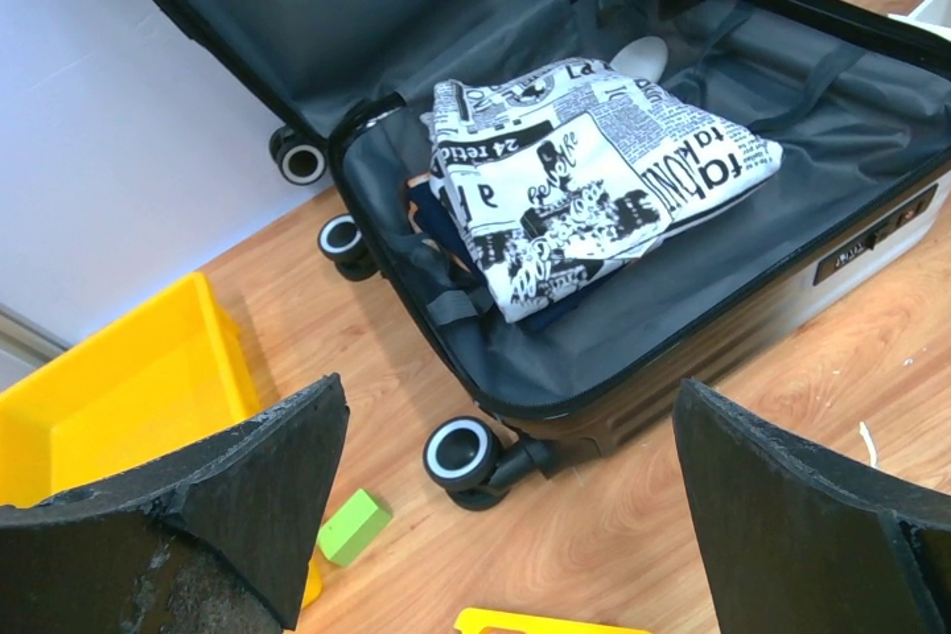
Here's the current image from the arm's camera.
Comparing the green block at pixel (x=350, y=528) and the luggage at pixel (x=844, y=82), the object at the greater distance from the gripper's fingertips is the luggage.
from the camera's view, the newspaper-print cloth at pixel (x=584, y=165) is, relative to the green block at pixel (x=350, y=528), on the right.
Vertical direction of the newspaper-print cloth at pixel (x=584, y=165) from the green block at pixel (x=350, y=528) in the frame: up
